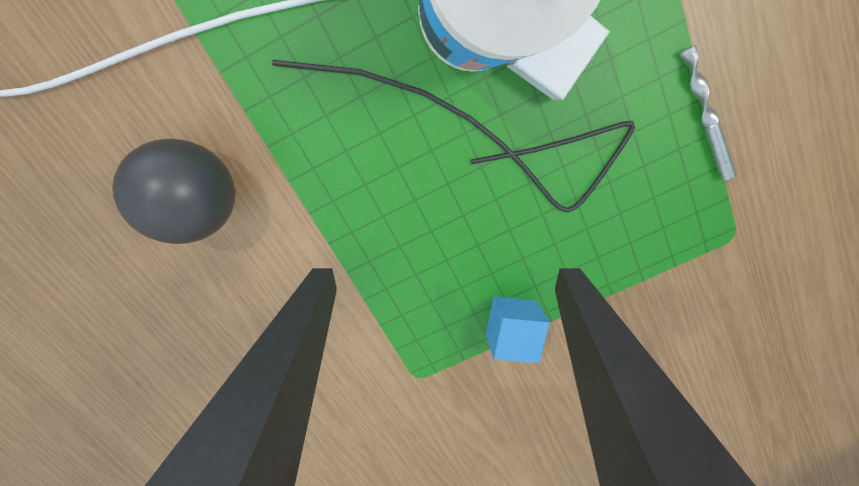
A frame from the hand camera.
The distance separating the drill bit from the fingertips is 22.4cm.
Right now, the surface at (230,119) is 18.9cm from the gripper tips.
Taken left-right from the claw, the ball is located 14.2cm to the left.
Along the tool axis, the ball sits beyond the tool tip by 6.8cm.
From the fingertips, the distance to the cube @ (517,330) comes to 14.3cm.
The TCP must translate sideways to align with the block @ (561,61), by 6.6cm to the right.
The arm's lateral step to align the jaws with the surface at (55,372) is 29.5cm to the left.
